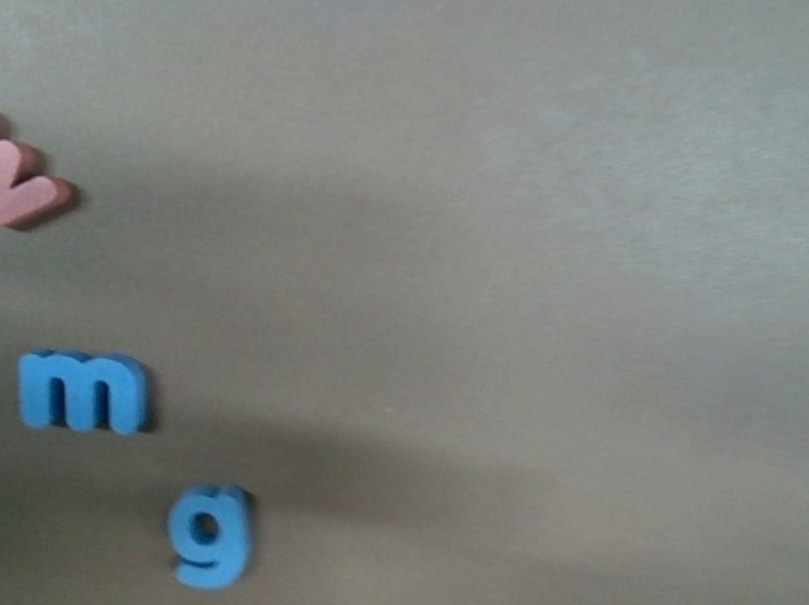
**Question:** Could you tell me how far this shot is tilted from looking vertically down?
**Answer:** 8 degrees

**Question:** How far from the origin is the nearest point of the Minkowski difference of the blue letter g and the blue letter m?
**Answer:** 2.5 cm

